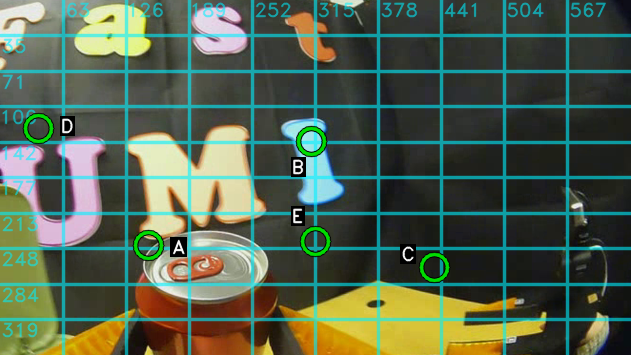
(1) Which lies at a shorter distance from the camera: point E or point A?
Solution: Point A.
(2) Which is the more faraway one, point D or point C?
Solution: Point C.
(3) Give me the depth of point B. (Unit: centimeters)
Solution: 93.7 cm.
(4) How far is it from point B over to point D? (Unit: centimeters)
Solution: 78.0 cm.
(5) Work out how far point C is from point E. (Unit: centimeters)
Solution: 48.5 cm.
